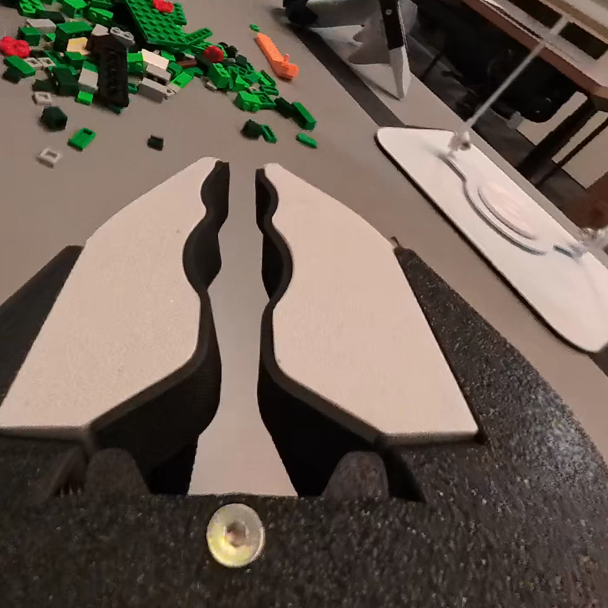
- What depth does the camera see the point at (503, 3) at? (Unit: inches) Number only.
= 70.1
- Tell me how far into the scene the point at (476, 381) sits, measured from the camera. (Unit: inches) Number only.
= 3.0
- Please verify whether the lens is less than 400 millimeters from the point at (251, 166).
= yes
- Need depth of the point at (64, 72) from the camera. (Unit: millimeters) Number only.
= 229
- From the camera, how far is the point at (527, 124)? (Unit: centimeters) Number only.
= 364.7
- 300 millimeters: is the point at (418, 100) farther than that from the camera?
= yes
